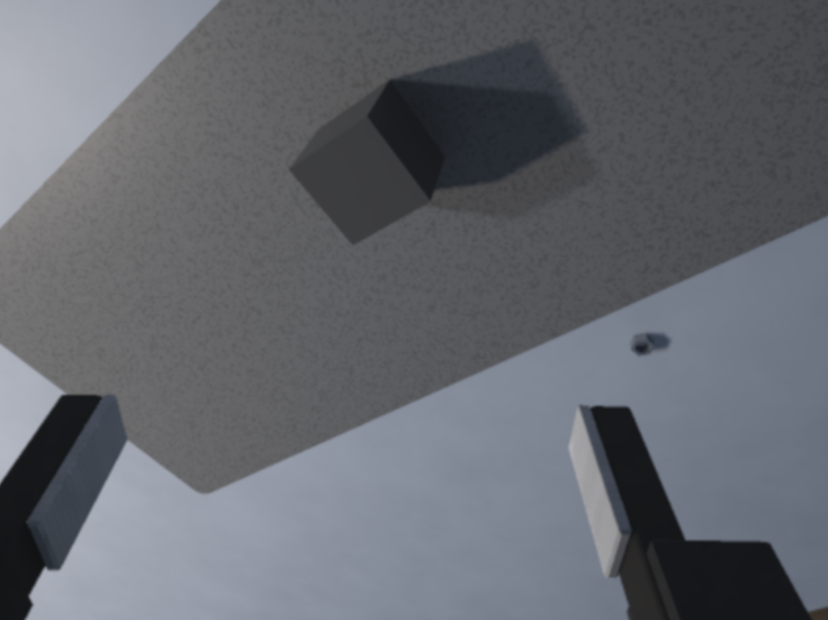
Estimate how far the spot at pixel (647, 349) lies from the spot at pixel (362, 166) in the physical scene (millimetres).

166 millimeters

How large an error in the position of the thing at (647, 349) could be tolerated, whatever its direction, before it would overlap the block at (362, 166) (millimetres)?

126 millimeters

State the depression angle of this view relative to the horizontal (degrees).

51 deg

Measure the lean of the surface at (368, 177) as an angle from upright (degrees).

90 deg

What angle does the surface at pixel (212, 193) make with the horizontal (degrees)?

0 deg

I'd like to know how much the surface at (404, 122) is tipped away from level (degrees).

90 deg

